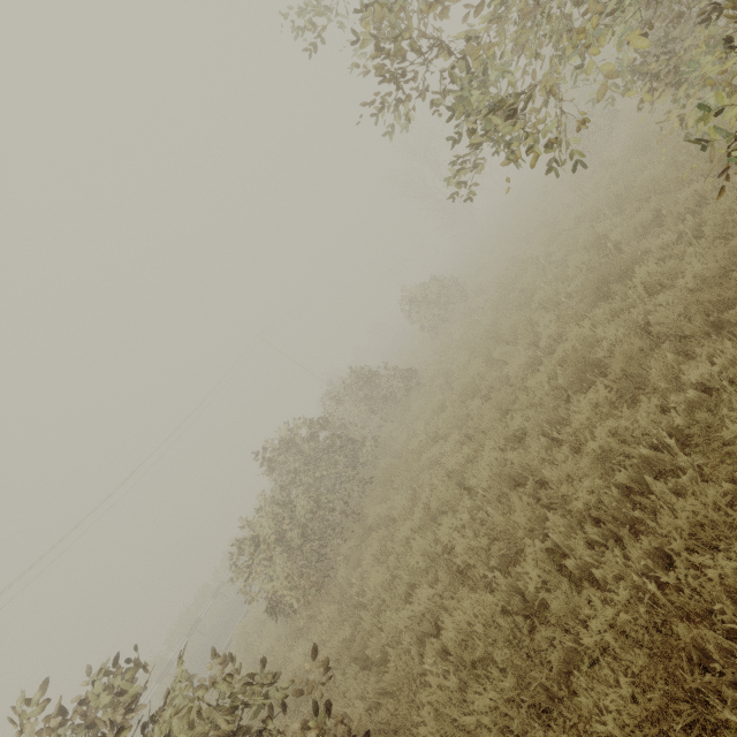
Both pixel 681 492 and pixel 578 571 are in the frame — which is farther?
pixel 578 571

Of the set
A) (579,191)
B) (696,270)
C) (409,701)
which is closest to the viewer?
(409,701)

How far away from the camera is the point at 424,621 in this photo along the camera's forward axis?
5324mm

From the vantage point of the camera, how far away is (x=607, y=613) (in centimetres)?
289

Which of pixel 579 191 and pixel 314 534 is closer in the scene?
pixel 314 534

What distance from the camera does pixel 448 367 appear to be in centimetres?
1193

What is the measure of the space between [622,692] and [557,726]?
104cm

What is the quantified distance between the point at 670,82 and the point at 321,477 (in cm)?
1149

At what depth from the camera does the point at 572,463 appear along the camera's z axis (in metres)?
4.67

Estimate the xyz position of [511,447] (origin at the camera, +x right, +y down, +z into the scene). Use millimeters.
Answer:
(2544, 1400, 6539)

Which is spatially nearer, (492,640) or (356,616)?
(492,640)

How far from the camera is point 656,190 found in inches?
308

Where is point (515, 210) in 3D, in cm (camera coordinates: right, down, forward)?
(881, -950, 2211)

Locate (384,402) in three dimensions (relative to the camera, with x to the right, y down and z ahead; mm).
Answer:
(600, 1311, 14219)

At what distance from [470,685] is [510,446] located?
3.65 metres

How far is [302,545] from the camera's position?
994 centimetres

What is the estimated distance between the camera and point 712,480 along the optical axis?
11.2ft

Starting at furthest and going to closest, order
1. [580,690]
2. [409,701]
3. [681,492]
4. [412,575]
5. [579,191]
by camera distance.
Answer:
[579,191]
[412,575]
[409,701]
[681,492]
[580,690]

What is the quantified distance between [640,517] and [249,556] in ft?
30.2

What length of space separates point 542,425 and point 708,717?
361cm
